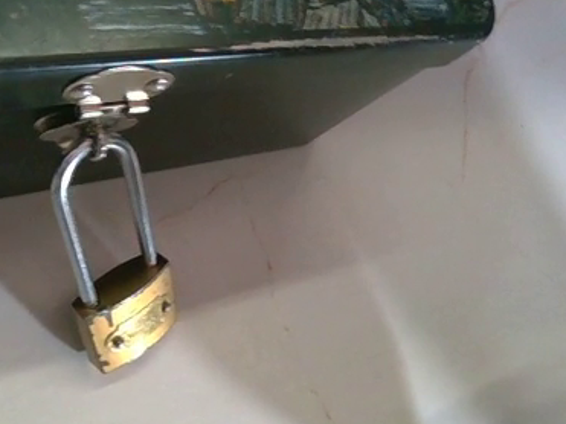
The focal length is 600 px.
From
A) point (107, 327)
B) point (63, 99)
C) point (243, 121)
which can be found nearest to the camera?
point (63, 99)

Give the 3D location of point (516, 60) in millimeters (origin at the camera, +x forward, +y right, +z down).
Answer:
(351, 128, -83)

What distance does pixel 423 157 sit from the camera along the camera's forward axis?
0.284 m

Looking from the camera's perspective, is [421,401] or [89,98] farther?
[421,401]

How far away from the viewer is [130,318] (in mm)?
163

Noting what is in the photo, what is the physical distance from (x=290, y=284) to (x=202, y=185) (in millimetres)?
49

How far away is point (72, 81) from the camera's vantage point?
11.0 cm

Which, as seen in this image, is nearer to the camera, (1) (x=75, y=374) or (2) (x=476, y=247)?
(1) (x=75, y=374)

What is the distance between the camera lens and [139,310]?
164 millimetres

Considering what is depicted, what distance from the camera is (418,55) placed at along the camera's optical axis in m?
0.171

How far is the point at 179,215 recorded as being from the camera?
0.205 metres

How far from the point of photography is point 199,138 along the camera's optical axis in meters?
0.180

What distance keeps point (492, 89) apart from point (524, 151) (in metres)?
0.037

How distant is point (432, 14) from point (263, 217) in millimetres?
92

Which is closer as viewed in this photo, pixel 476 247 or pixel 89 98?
pixel 89 98

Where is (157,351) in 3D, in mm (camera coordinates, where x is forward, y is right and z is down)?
(187, -40, 45)

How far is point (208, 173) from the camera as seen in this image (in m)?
0.216

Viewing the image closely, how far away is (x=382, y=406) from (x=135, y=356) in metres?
0.106

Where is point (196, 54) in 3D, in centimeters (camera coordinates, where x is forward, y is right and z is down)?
(12.1, -1.8, -3.2)

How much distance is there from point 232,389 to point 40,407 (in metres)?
0.063

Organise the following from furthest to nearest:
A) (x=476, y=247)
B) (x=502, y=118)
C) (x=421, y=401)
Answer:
1. (x=502, y=118)
2. (x=476, y=247)
3. (x=421, y=401)

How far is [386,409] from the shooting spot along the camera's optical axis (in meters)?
0.232

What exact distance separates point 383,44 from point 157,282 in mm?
87
